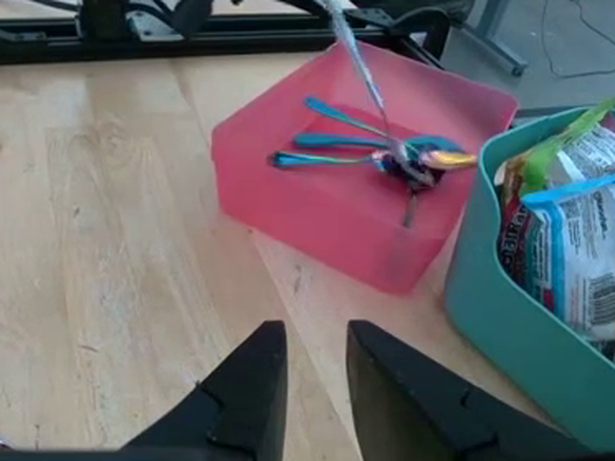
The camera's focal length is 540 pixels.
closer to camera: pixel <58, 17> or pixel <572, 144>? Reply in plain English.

Closer: pixel <572, 144>

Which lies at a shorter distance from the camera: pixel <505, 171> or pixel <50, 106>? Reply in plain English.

Pixel <505, 171>.

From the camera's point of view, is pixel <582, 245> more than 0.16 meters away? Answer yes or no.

yes

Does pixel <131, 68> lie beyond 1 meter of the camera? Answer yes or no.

no

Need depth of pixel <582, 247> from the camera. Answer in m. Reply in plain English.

0.343 meters from the camera.

